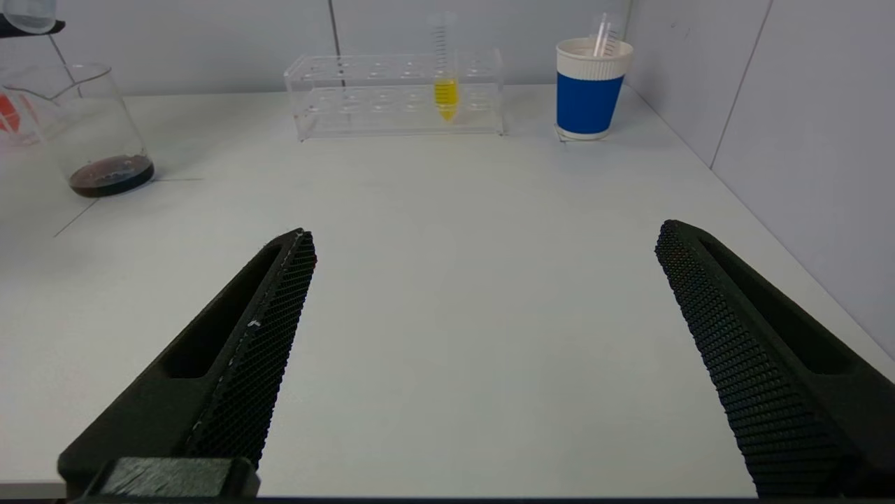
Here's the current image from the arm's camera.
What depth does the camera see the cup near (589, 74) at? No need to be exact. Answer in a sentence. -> The depth is 45 cm.
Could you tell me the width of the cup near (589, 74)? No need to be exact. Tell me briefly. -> About 6 cm, judging by the image.
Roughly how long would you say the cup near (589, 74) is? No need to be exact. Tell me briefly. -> About 10 cm.
